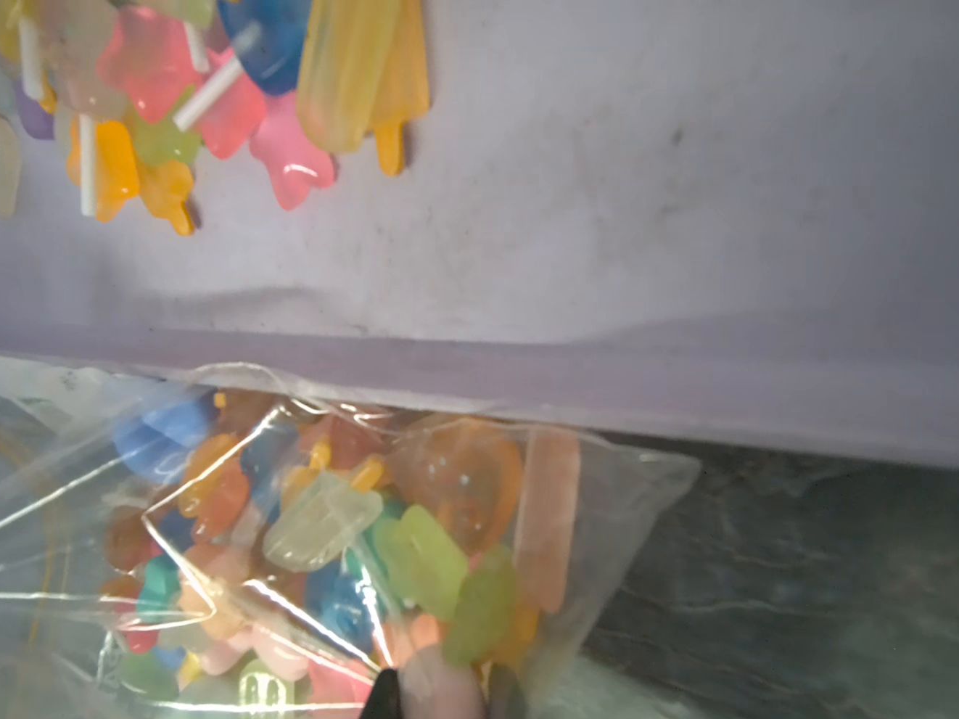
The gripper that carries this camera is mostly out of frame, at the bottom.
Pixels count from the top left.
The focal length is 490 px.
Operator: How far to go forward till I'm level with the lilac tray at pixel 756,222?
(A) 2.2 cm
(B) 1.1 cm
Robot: B
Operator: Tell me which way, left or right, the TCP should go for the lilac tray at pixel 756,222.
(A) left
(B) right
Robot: B
